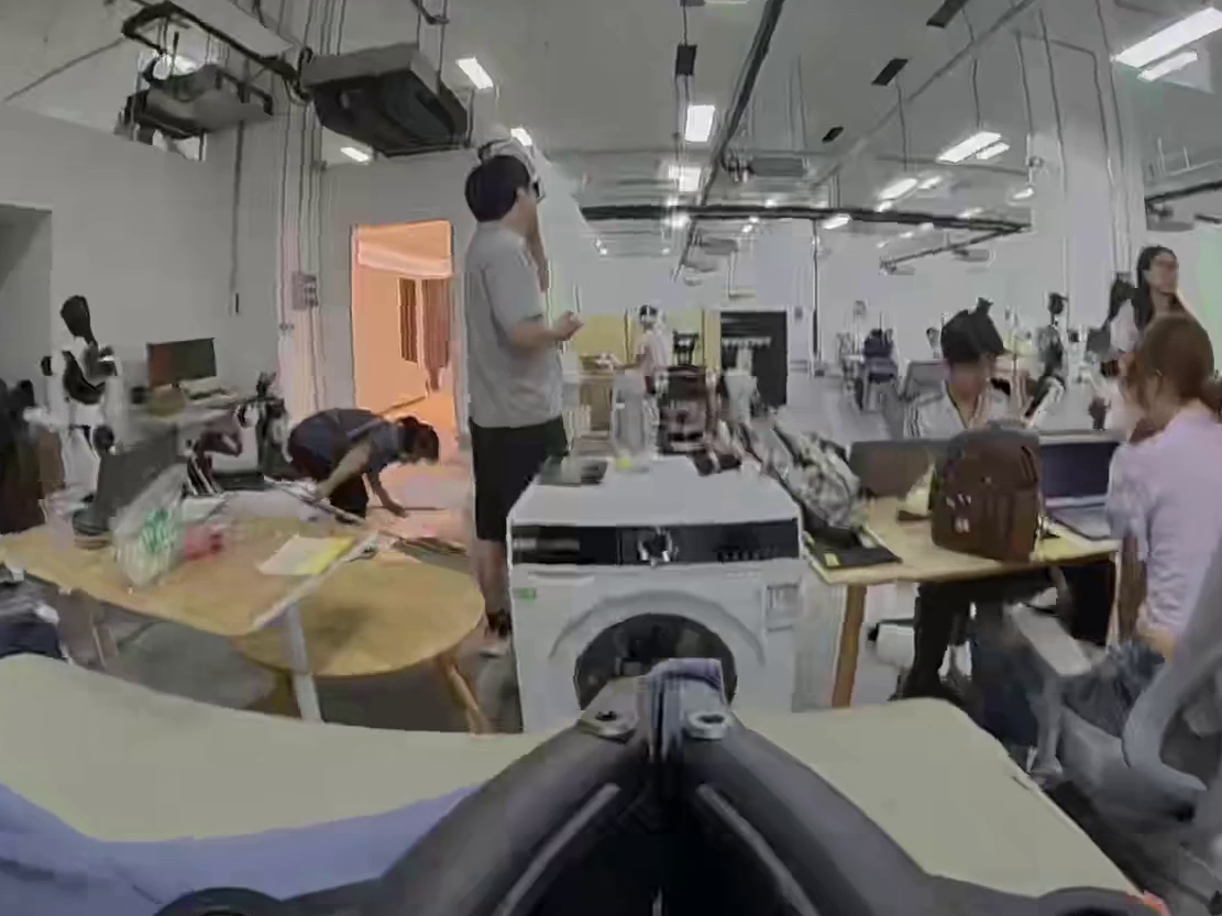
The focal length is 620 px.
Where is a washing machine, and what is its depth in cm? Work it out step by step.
Position in the image: (658, 571)
Edge pixels: (512, 598), (807, 574)
Span in pixels = √((807 − 512)² + (598 − 574)²) = 296 px
True span ≈ 59.2 cm
Distance = focal length × true span / span in pixels = 620 × 59.2 / 296 = 124.0 cm
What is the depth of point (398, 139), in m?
5.313
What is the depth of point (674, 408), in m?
2.423
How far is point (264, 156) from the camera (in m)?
5.005
